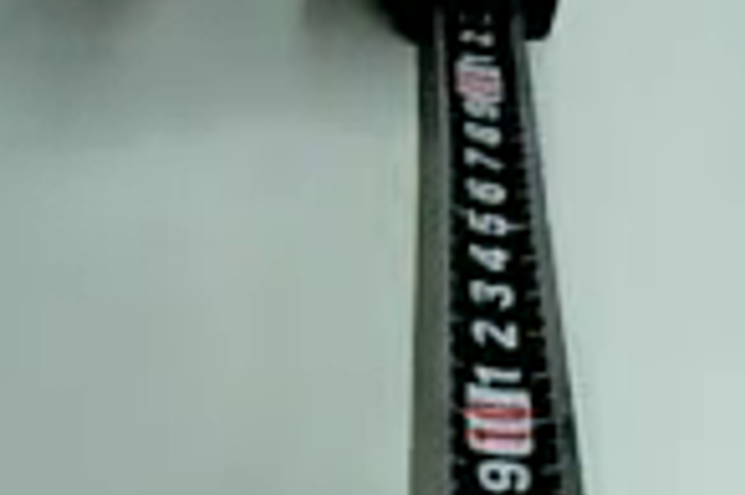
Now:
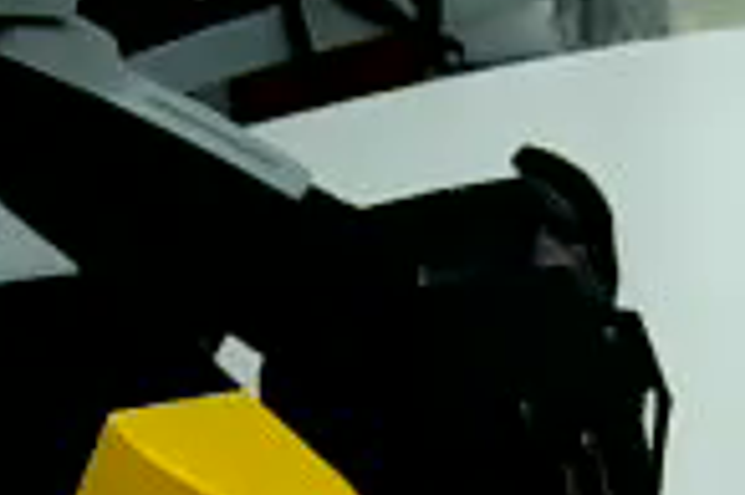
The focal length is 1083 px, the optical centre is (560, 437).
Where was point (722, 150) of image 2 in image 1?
out of view
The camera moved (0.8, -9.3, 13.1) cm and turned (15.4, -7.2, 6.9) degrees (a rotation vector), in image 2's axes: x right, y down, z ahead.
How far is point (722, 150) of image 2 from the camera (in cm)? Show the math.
Same point in image 1: out of view, so can't triangulate
Depth ≈ 35.0 cm
